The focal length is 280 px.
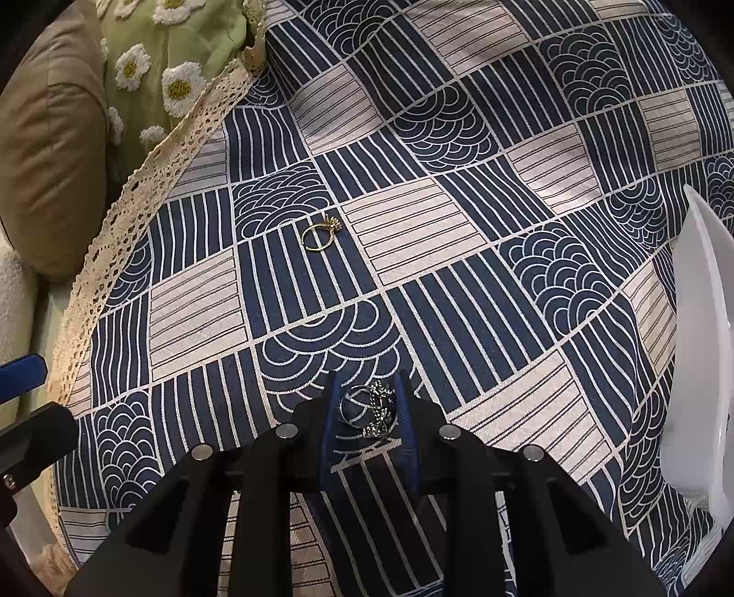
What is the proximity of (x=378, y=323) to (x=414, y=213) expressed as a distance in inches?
3.17

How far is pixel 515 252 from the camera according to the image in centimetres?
15.7

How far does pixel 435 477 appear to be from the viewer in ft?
0.203

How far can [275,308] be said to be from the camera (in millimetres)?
149

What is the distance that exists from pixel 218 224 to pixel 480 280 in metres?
0.184

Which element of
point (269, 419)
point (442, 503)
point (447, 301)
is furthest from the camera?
point (447, 301)

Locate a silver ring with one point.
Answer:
(369,409)

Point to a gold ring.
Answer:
(321,233)

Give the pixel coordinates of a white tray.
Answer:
(702, 358)

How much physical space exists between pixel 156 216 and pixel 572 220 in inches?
12.86

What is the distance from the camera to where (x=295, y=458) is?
0.228 ft

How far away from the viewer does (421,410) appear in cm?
9.0

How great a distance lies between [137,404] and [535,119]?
0.351m

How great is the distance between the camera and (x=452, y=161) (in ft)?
0.656

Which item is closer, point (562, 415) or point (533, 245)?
point (562, 415)

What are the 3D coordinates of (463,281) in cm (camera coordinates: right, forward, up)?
(5.5, 15.0, 1.3)

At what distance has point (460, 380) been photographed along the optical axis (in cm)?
12.5

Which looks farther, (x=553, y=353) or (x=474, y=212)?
(x=474, y=212)

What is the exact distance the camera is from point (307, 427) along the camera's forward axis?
8.2 centimetres

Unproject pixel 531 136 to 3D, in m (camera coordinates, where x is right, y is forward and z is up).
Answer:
(0.137, 0.173, 0.140)
